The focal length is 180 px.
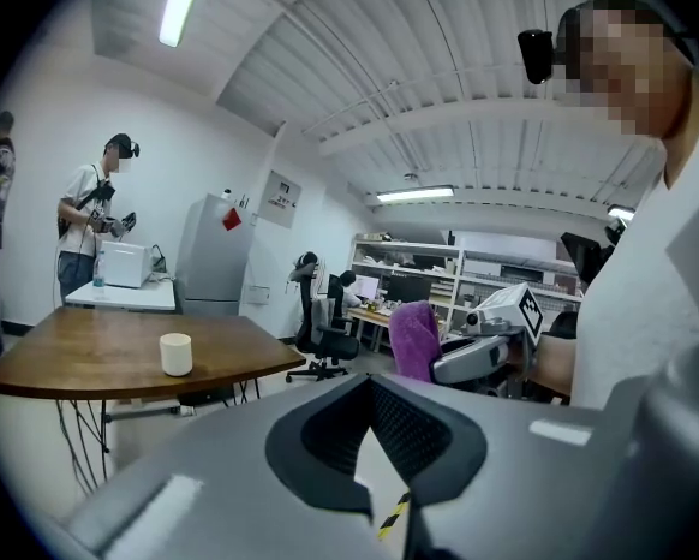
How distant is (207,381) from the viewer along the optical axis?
39.9cm

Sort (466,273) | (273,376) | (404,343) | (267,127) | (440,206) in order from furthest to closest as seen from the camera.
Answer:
(440,206), (466,273), (267,127), (273,376), (404,343)

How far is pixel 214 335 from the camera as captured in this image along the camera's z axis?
0.66 metres

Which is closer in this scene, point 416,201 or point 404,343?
point 404,343

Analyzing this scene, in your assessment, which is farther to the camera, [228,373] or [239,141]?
[239,141]

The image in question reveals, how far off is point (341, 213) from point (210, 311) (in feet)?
8.91

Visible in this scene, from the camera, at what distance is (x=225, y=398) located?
3.595ft

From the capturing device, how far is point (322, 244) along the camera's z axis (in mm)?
3044

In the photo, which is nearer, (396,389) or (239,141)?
(396,389)

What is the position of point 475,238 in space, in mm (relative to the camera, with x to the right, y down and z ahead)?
(2506, -855, 3110)

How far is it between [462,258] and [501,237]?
1.35m

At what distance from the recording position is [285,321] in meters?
2.54

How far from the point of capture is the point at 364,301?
2.96 meters

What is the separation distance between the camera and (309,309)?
1.65 m

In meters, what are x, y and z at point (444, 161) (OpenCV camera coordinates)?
(1.378, -1.776, 2.197)

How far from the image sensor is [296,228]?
8.147 feet

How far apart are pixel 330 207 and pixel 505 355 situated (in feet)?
10.79

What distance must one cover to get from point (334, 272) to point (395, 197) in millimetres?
1709

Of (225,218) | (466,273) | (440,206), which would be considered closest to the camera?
(225,218)

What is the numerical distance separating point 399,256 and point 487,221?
1.89 metres

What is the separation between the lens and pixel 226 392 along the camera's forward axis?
3.682 ft

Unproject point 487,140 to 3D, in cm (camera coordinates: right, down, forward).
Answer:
(163.0, -174.0, 152.2)

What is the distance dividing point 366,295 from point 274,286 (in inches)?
58.03
